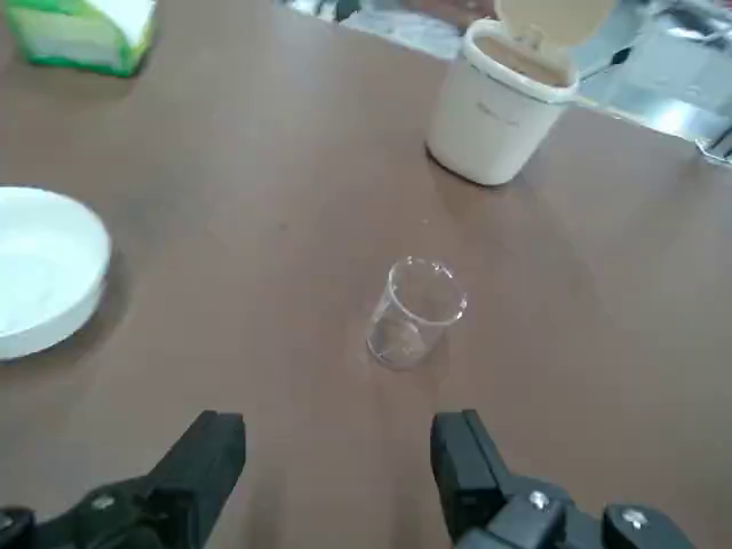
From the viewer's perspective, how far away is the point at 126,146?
41.1cm

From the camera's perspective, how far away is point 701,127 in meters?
2.451

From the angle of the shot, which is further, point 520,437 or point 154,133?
point 154,133

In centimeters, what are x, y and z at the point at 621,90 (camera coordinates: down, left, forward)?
(-101.6, -135.9, 236.4)

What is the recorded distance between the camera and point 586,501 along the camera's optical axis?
0.320m

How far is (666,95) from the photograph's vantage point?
2.333 meters

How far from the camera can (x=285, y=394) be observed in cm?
30.8

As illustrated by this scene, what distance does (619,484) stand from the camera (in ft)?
1.106

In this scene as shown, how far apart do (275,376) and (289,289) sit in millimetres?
78

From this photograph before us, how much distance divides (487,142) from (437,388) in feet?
0.929

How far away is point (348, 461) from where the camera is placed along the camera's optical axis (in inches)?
11.48

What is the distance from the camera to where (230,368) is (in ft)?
1.011

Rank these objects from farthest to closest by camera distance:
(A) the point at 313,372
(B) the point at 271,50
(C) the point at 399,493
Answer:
(B) the point at 271,50, (A) the point at 313,372, (C) the point at 399,493

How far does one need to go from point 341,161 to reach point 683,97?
2641mm

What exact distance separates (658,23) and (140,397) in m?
2.717

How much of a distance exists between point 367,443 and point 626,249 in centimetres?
42.1

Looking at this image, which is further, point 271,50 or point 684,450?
point 271,50

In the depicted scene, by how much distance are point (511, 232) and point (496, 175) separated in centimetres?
7.3

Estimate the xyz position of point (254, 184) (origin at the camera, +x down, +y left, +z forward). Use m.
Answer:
(-0.092, 0.111, 0.428)

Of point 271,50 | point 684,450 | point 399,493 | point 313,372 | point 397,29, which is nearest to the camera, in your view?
point 399,493

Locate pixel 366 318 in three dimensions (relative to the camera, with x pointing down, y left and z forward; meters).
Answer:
(0.033, 0.002, 0.367)

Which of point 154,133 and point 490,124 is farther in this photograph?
point 490,124

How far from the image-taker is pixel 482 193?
0.525 metres
